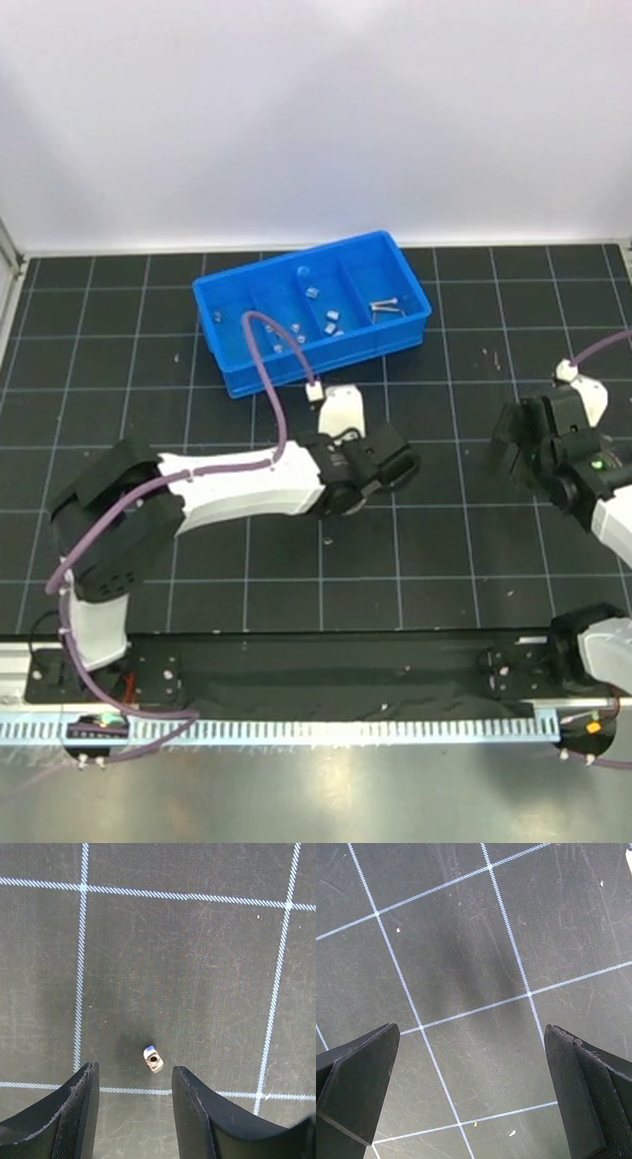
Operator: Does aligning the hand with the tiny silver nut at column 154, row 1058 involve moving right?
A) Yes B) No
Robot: A)
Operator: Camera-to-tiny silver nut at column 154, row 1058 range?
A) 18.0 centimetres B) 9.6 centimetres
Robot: A)
